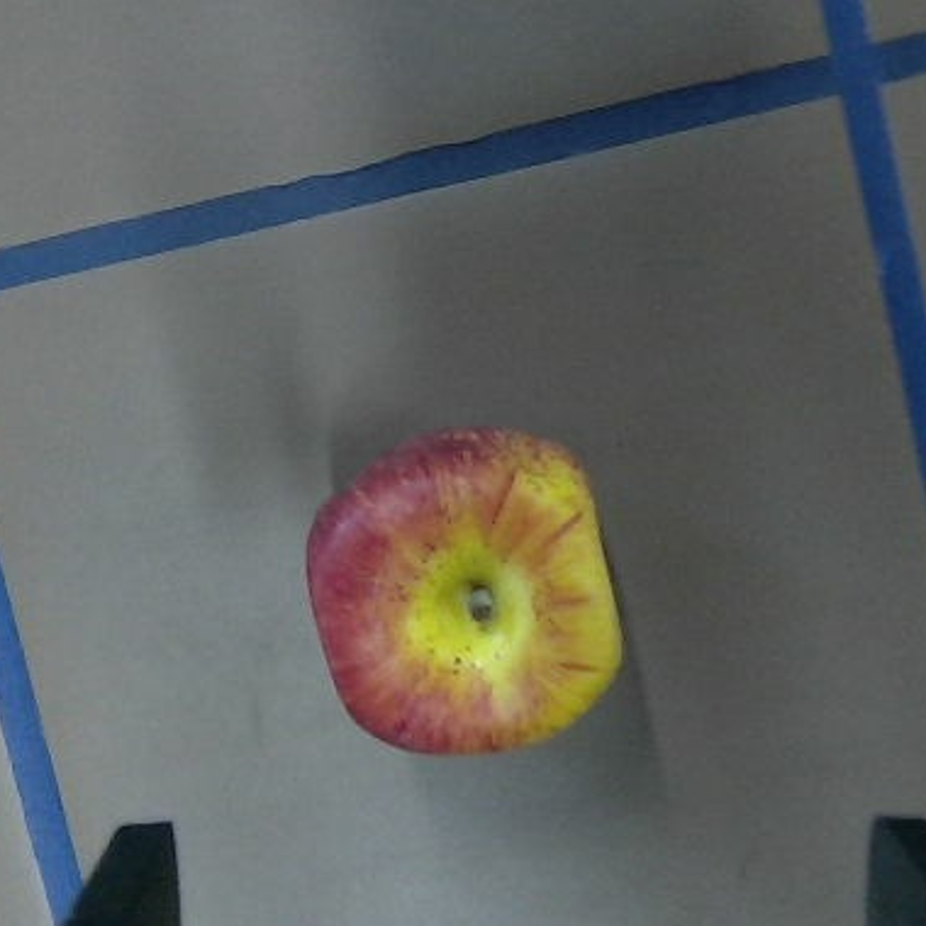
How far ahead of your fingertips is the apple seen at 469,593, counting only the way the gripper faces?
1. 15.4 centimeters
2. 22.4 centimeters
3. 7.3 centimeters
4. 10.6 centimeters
3.
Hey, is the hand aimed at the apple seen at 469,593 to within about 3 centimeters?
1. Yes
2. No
1.
